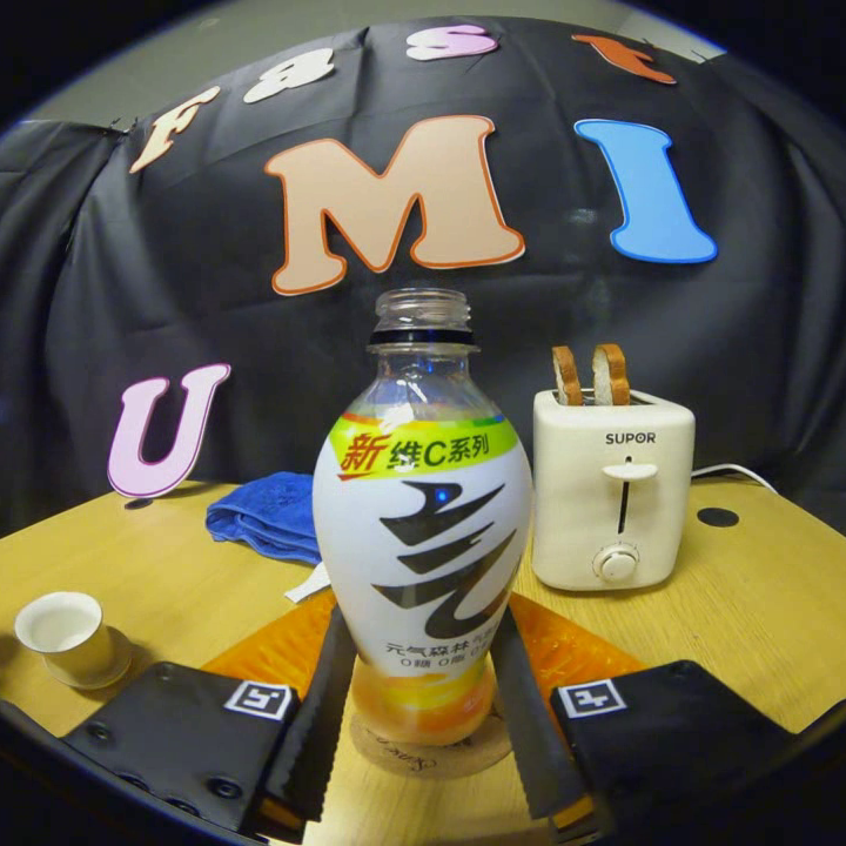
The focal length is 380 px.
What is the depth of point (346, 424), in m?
0.095
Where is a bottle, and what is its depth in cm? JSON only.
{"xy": [423, 471], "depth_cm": 8.2}
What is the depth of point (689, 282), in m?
0.417
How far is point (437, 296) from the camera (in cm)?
9.8
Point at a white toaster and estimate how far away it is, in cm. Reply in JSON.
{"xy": [611, 468], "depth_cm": 25.9}
